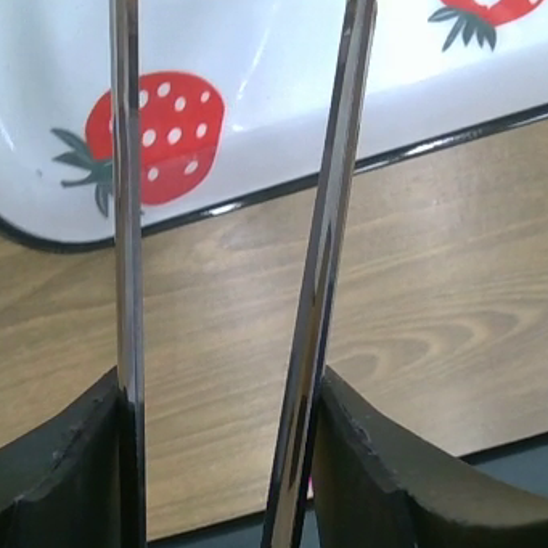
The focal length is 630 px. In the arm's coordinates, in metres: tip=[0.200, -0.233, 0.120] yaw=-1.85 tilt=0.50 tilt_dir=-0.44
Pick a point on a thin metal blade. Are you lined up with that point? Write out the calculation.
Thin metal blade: pixel (291, 468)
Spot straight below the gripper: (199, 244)
Gap right in the picture ≈ 0.012 m
Gap up in the picture ≈ -0.006 m
Picture right, in the arm's axes = (cos(yaw), sin(yaw)) = (cos(-1.85), sin(-1.85)) = (-0.276, -0.961)
Picture up, in the arm's axes = (-sin(yaw), cos(yaw)) = (0.961, -0.276)
Move = gap right × picture right + gap up × picture up = 0.012 × (-0.276, -0.961) + (-0.006) × (0.961, -0.276) = (-0.009, -0.010) m
New position = tip + move = (0.200, -0.233) + (-0.009, -0.010) = (0.191, -0.243) m
Length of the move = √((-0.009)² + (-0.010)²) = 0.013 m
Lined up (within 0.02 m)? 0.013 < 0.02, so yes
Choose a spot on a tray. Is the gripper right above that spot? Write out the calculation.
Tray: pixel (516, 18)
Spot straight below the gripper: (199, 244)
Gap right in the picture ≈ 0.114 m
Gap up in the picture ≈ 0.082 m
Picture right, in the arm's axes = (cos(yaw), sin(yaw)) = (cos(-1.85), sin(-1.85)) = (-0.276, -0.961)
Picture up, in the arm's axes = (-sin(yaw), cos(yaw)) = (0.961, -0.276)
Move = gap right × picture right + gap up × picture up = 0.114 × (-0.276, -0.961) + 0.082 × (0.961, -0.276) = (0.047, -0.132) m
New position = tip + move = (0.200, -0.233) + (0.047, -0.132) = (0.247, -0.365) m
Length of the move = √(0.047² + (-0.132)²) = 0.140 m
Lined up (within 0.02 m)? 0.140 ≥ 0.02, so no
